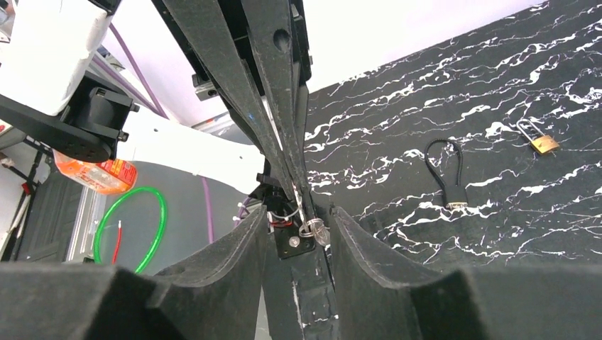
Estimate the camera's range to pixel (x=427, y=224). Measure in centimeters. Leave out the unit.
49.9
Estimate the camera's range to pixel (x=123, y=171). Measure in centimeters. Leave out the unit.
71.9
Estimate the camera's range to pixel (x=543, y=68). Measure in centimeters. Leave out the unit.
57.3
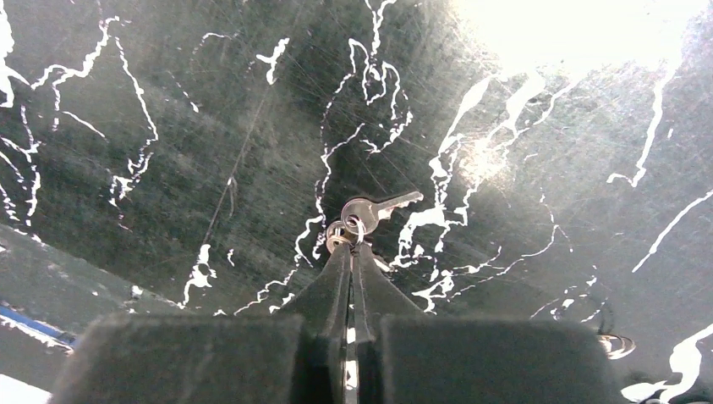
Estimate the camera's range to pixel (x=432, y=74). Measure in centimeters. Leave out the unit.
12.2
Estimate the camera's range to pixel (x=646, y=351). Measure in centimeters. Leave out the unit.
16.3
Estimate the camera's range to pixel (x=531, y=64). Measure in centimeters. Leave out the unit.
11.7
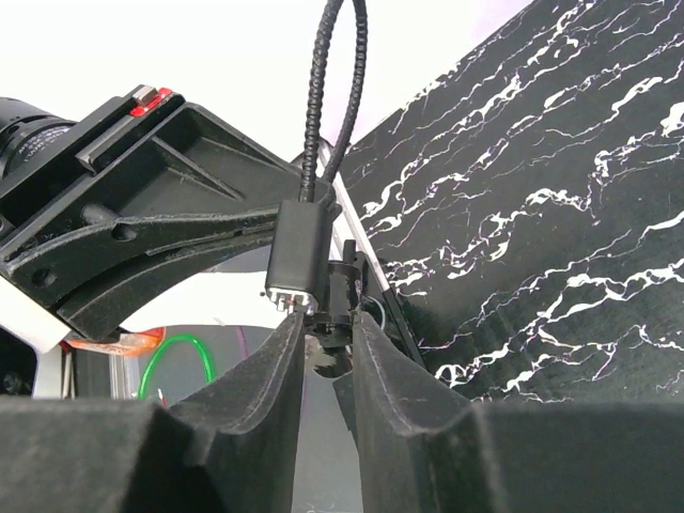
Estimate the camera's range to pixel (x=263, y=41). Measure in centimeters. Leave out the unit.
58.5
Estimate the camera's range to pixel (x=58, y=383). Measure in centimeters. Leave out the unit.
234.3
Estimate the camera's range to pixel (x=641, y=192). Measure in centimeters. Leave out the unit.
46.6
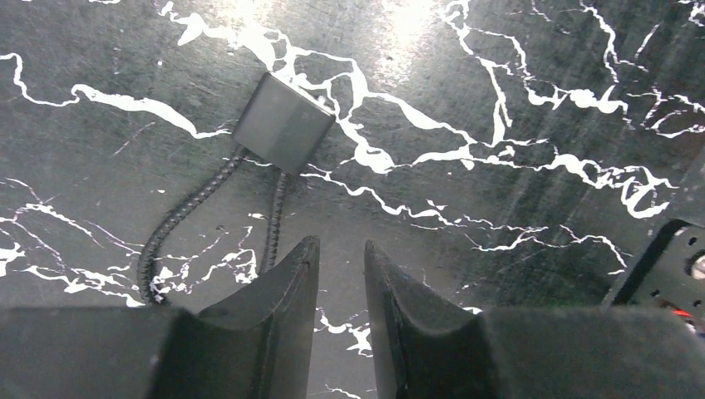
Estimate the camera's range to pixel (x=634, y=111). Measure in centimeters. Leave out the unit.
18.7
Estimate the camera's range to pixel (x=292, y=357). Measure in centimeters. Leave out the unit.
8.2
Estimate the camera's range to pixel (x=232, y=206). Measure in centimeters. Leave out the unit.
17.2
